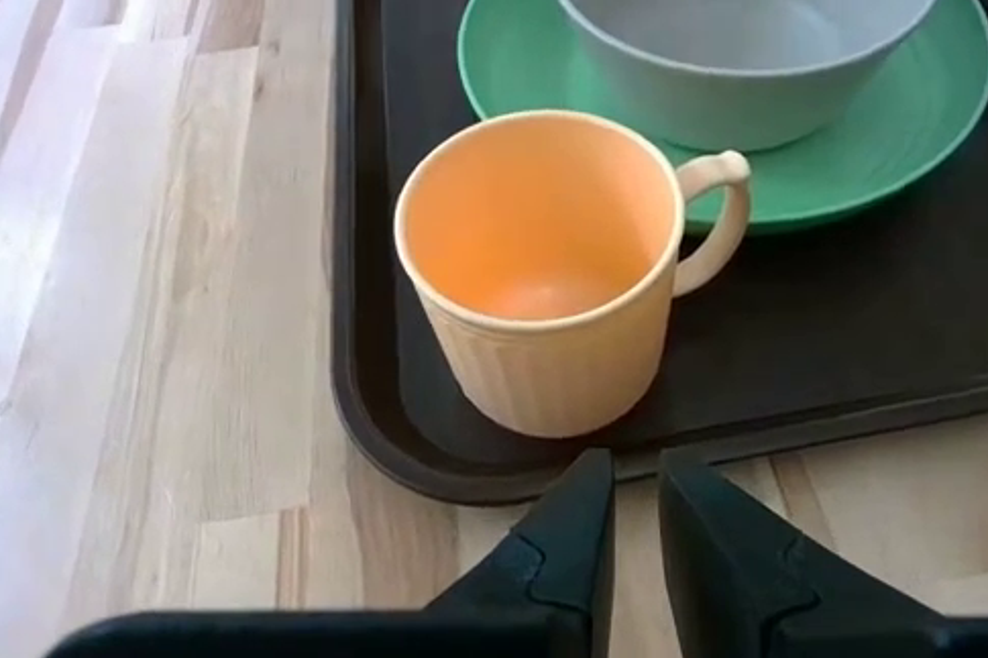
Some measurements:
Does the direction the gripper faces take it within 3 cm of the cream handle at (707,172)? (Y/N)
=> N
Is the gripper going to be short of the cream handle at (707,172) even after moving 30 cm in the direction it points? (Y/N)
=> N
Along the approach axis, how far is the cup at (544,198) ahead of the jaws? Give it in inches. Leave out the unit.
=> 5.7
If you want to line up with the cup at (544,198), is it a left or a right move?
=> left
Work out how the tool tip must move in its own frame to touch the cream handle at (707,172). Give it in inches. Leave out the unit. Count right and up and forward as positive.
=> [1.2, 1.7, 5.0]
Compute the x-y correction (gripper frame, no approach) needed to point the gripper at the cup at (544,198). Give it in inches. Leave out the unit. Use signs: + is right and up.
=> [-1.0, 1.3]
